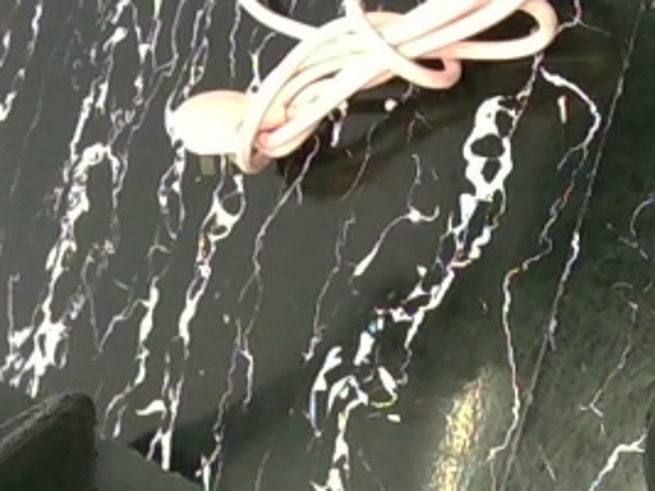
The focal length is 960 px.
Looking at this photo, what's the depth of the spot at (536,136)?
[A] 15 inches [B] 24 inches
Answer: [A] 15 inches
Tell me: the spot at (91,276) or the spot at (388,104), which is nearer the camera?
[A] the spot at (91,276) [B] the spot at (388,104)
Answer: [B] the spot at (388,104)
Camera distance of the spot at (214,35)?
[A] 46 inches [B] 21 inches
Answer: [B] 21 inches
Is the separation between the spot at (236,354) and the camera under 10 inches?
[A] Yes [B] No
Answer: [B] No
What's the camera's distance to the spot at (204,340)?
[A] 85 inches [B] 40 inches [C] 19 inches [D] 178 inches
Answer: [C] 19 inches
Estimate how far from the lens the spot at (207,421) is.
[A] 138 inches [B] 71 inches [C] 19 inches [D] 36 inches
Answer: [C] 19 inches
